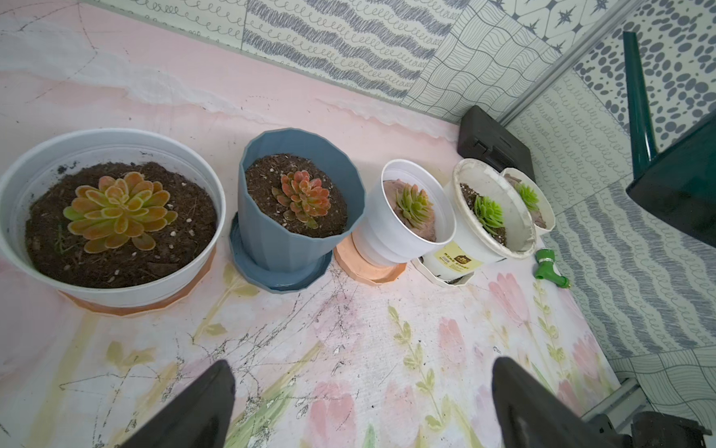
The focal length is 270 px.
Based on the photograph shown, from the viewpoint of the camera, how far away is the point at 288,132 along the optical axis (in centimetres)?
31.2

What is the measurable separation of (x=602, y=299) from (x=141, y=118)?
1018mm

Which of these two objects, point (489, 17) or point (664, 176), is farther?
point (489, 17)

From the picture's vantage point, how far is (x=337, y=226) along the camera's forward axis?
0.325 metres

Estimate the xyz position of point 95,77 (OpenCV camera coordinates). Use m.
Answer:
(-0.351, -0.183, 0.367)

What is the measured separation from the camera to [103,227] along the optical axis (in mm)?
202

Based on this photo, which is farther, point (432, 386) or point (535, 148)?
point (535, 148)

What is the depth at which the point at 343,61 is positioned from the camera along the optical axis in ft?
2.019

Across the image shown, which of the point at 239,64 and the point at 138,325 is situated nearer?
the point at 138,325

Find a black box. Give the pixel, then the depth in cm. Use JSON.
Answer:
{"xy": [494, 143], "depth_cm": 73.0}

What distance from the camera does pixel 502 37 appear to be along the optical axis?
0.657 meters

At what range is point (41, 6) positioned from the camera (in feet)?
1.246

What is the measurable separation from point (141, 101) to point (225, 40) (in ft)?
0.765

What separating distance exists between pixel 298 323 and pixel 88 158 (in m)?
0.249

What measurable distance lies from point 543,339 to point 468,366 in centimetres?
22.9

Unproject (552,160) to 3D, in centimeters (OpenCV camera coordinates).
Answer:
(57.7, -17.8, 79.3)

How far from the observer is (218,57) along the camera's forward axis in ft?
1.607

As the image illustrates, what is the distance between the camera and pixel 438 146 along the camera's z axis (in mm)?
711
